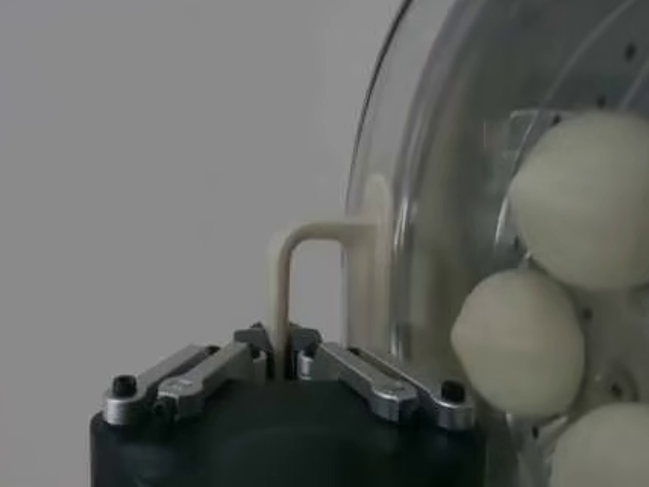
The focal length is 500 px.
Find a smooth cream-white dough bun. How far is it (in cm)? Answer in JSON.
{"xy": [602, 193], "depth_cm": 18.7}
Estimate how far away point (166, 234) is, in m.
0.501
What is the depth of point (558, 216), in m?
0.199
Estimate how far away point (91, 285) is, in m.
0.501
